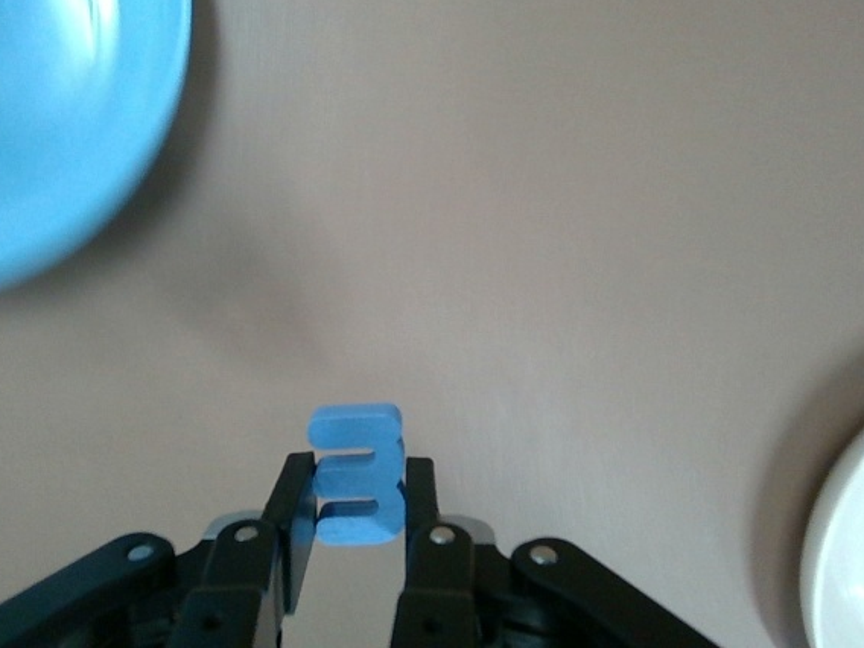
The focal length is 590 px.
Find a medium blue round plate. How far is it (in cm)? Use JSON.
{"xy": [41, 190], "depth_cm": 20.4}
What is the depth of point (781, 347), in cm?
26.3
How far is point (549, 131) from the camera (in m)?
0.241
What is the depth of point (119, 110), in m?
0.204
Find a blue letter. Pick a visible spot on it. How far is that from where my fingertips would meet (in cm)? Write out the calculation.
Where the fingertips would meet: pixel (358, 512), depth ≈ 16.4 cm
Blue letter: pixel (355, 472), depth ≈ 14.9 cm
Ahead = object depth - fingertip depth = 14.9 - 16.4 = -1.5 cm
Right of the fingertips ≈ 0.0 cm
Down from the fingertips ≈ -1.6 cm
Total distance = sqrt(ahead^2 + right^2 + down^2) = sqrt((-1.5)^2 + 0.0^2 + (-1.6)^2) = 2.2 cm
